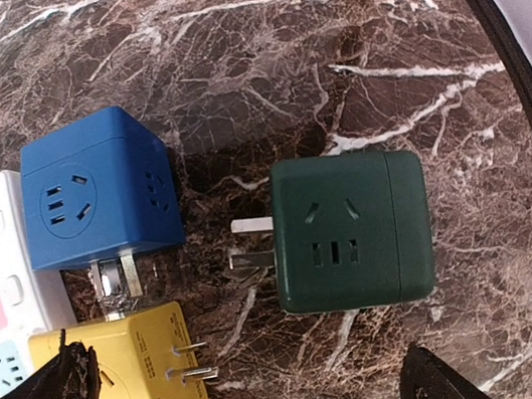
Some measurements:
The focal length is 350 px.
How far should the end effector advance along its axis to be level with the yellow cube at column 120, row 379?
9 mm
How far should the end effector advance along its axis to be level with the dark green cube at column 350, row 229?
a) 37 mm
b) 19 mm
a
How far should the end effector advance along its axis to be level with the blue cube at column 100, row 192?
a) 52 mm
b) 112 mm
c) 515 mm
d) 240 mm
a
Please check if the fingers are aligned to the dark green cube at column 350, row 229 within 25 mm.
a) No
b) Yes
a
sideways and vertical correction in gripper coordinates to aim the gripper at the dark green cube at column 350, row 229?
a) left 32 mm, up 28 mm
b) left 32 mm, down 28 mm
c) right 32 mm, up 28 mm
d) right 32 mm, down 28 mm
c
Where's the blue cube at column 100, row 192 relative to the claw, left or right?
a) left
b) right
a
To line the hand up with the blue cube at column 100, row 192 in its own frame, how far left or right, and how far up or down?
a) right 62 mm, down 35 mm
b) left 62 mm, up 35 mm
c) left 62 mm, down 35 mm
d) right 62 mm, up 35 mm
b
